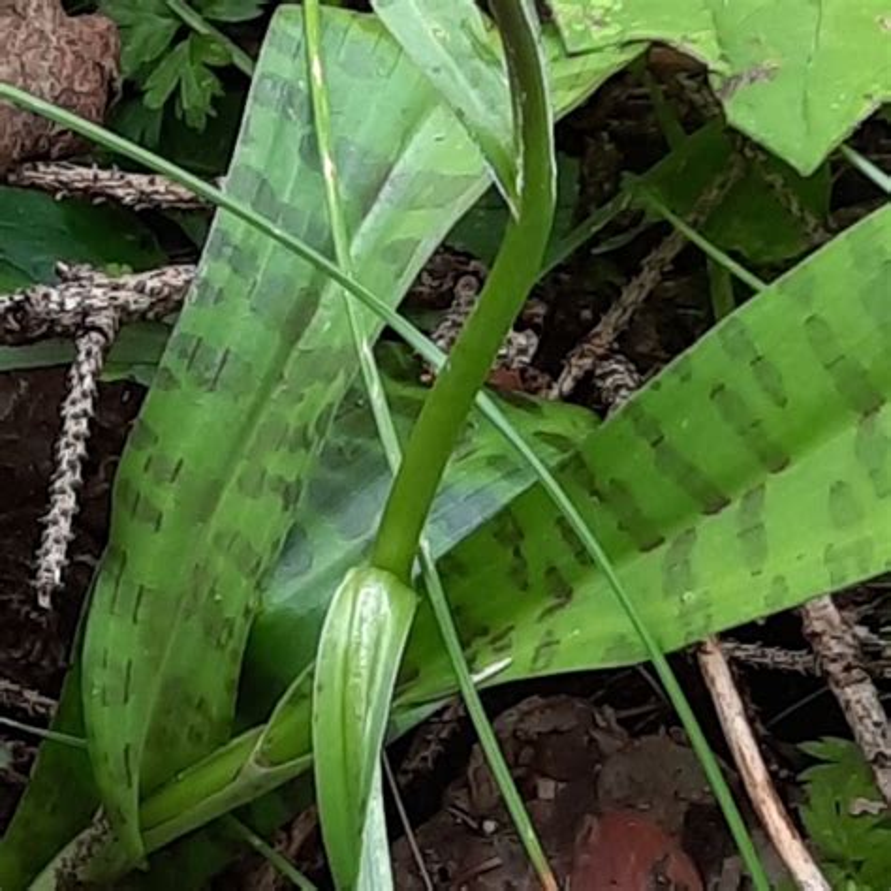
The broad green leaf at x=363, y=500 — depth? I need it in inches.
14.4 in
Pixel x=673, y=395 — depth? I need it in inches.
13.3 in
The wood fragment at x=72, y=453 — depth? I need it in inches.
14.6 in
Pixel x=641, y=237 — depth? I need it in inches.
17.1 in
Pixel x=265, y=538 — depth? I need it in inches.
13.8 in
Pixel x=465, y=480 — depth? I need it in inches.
14.4 in
